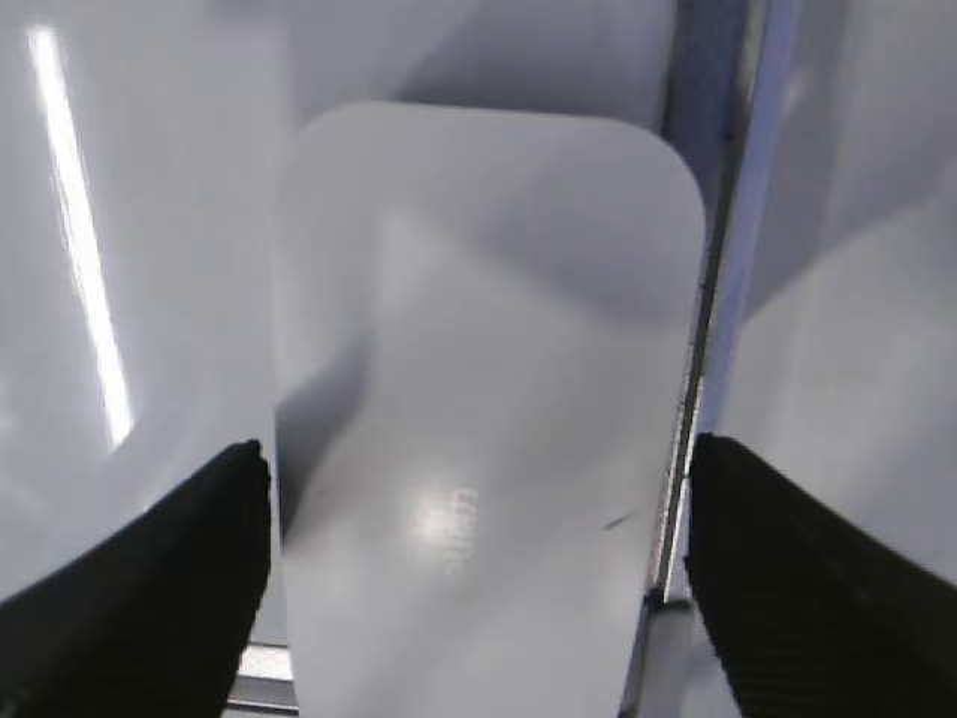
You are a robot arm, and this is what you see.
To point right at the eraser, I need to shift 1 mm to the right and 17 mm up.
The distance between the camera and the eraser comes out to 107 mm.
